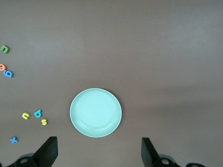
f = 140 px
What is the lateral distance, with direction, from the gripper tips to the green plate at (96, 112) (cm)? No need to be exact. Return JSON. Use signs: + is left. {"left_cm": 4}
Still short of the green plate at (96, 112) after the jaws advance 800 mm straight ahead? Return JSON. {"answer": false}
